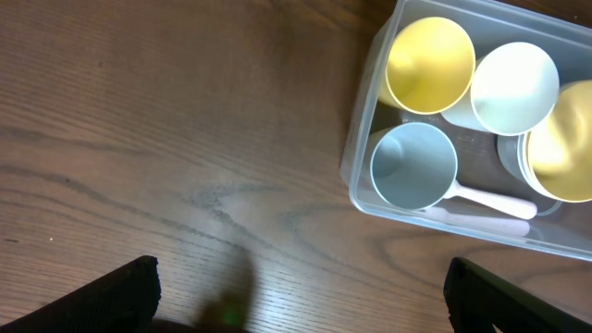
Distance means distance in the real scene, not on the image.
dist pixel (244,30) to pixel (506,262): 16.3 inches
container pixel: (363,139)
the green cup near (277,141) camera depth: no green cup in this image
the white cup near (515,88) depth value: 10.4 inches
